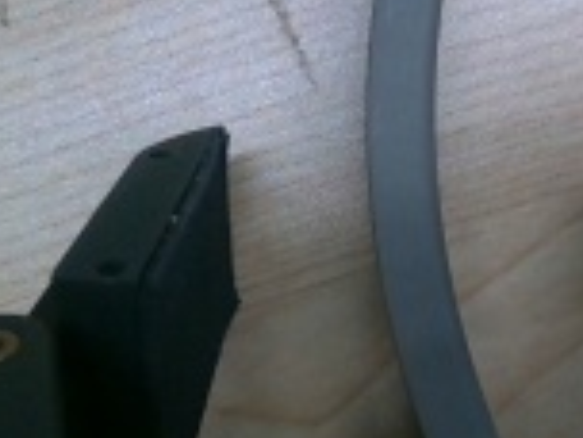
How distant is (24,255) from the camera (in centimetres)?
11.3

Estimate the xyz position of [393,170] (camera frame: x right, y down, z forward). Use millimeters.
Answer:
(11, -5, 84)

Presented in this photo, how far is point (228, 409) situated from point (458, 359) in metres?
0.038

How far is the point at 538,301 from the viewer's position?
0.107 metres

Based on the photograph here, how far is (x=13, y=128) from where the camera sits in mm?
113

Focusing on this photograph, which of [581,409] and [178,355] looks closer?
[178,355]

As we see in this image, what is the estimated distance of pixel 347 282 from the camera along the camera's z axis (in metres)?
0.109

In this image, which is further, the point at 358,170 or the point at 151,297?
the point at 358,170

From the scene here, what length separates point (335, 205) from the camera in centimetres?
11.0

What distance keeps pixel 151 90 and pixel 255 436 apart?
0.047 metres

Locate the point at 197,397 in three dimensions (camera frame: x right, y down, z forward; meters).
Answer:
(-0.009, 0.017, 0.083)

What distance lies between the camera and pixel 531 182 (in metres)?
0.108

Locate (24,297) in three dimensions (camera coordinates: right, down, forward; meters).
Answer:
(-0.034, 0.010, 0.113)

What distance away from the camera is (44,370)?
64 mm

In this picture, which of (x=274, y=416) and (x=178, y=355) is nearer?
(x=178, y=355)

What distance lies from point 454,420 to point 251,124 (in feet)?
0.157

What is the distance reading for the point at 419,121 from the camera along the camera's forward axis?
8.4 centimetres

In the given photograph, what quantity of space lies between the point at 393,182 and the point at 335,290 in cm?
2.8

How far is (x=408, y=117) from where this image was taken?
0.084 meters

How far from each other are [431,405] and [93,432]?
0.105 feet

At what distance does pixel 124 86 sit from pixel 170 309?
48mm
